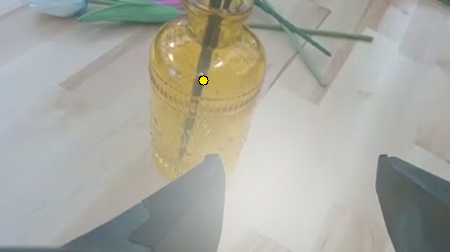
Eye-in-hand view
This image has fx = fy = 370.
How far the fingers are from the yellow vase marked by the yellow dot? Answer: roughly 9.6 centimetres
